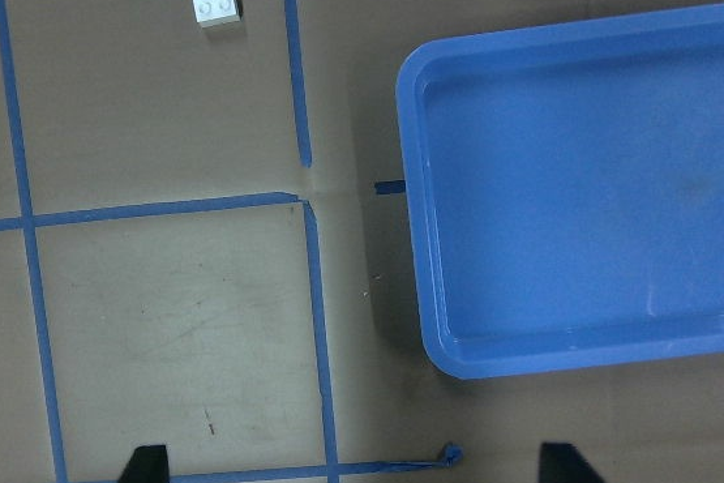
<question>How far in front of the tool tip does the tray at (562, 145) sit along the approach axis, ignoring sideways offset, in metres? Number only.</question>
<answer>0.343</answer>
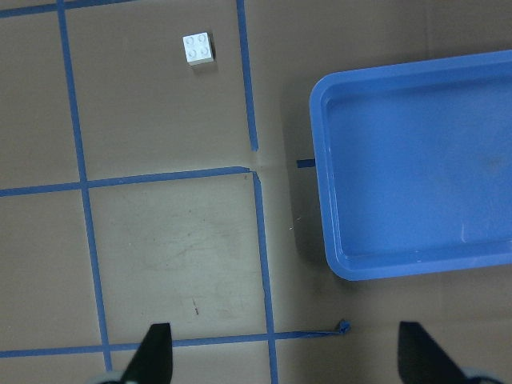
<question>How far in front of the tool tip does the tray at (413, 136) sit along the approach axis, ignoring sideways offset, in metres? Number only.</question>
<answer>0.344</answer>
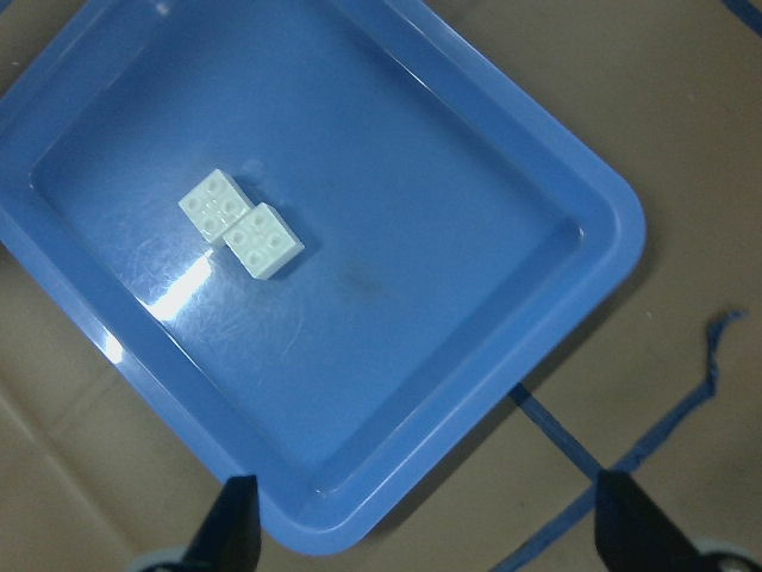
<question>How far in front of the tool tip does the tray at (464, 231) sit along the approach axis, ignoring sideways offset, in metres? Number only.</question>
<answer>0.166</answer>
